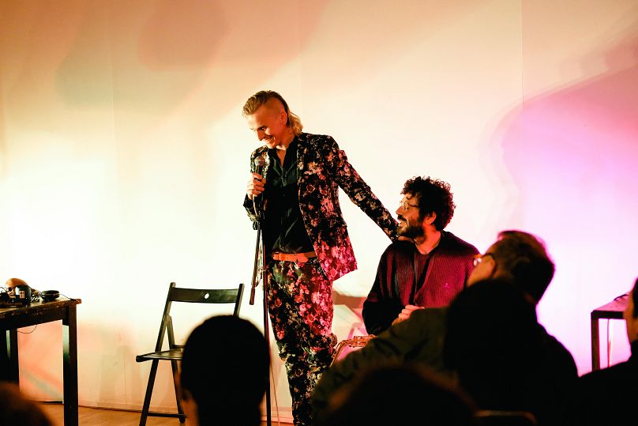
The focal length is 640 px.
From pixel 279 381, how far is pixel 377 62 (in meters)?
1.97

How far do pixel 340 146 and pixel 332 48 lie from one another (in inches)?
22.0

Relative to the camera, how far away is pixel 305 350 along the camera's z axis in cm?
300

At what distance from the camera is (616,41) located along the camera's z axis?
306cm

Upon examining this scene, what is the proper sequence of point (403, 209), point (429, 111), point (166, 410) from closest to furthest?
point (403, 209) < point (429, 111) < point (166, 410)

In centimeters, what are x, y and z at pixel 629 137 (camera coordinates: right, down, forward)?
(151, -36, 308)

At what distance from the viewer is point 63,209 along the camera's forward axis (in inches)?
169

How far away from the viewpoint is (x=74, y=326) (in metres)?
3.39

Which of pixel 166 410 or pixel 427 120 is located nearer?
pixel 427 120

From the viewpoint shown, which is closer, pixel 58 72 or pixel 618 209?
pixel 618 209

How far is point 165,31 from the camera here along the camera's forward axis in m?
4.01

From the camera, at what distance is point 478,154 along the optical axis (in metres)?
3.34

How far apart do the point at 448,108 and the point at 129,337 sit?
250 centimetres

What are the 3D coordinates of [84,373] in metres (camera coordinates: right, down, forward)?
(-1.60, 1.09, 4.34)

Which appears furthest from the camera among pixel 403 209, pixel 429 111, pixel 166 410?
pixel 166 410

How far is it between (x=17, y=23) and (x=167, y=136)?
1448mm

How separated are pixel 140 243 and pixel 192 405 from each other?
2.98 meters

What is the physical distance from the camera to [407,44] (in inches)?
136

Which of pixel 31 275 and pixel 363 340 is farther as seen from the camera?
pixel 31 275

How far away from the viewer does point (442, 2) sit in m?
3.39

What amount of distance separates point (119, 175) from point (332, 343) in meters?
2.00

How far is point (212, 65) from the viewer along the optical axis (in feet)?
12.8

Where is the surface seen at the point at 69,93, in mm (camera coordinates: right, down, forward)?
(-1678, -800, 4266)
